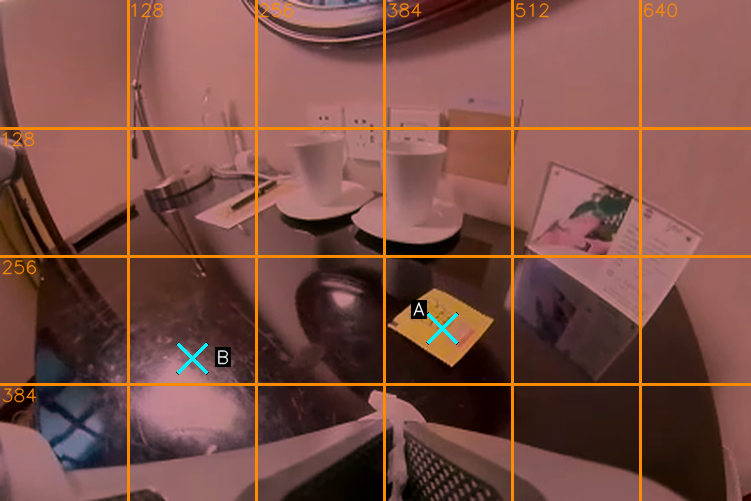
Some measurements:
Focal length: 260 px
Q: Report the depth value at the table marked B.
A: 18.0 cm
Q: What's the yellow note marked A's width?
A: 6.5 cm
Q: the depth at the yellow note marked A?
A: 21.3 cm
